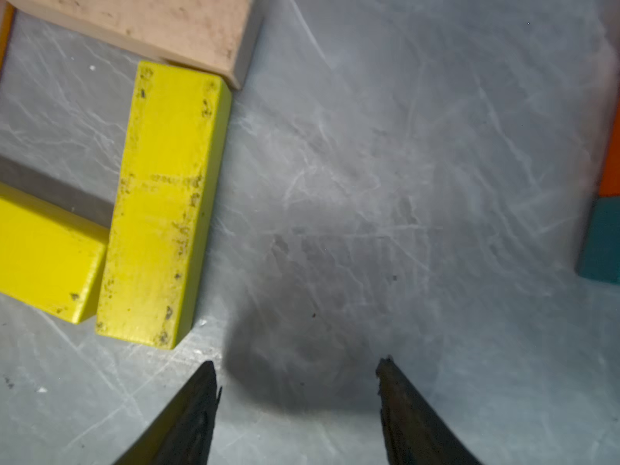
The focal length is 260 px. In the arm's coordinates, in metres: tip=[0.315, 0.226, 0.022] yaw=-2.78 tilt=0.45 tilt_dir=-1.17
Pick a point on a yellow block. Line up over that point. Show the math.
Yellow block: pixel (181, 104)
Where the gripper would land: (300, 361)
Gap right in the image ≈ -0.040 m
Gap up in the image ≈ 0.089 m
Image right, in the arm's axes = (cos(yaw), sin(yaw)) = (cos(-2.78), sin(-2.78)) = (-0.935, -0.354)
Image up, in the arm's axes = (-sin(yaw), cos(yaw)) = (0.354, -0.935)
Move = gap right * image right + gap up * image up = -0.040 * (-0.935, -0.354) + 0.089 * (0.354, -0.935) = (0.069, -0.069) m
New position = tip + move = (0.315, 0.226) + (0.069, -0.069) = (0.384, 0.157) m
Distance to move = sqrt(0.069^2 + (-0.069)^2) = 0.098 m
Lined up to begin with (within 0.02 m)? 0.098 >= 0.02, so no
